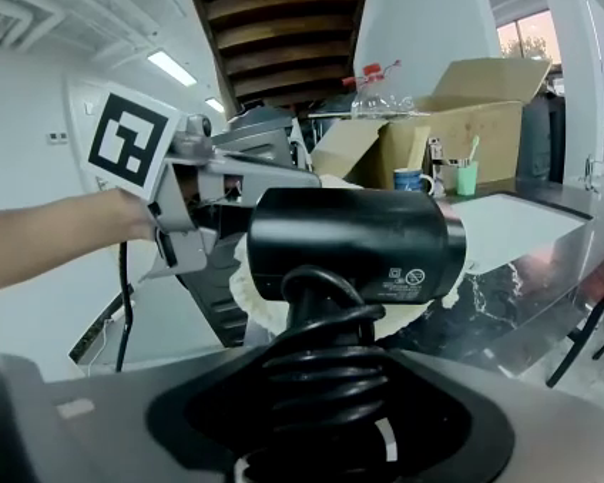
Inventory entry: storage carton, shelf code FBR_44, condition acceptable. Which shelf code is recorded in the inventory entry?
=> FBR_44
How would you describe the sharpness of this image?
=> Somewhat soft, with slight blurring
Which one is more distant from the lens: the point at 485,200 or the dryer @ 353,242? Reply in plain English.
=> Probably the point at 485,200.
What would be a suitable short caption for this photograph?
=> Black hair dryer with a coiled cord
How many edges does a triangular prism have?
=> Nine edges
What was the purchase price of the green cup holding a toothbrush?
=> The price of the green cup cannot be determined from the photograph.
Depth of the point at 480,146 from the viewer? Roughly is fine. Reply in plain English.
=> It's roughly 513 mm from the lens.
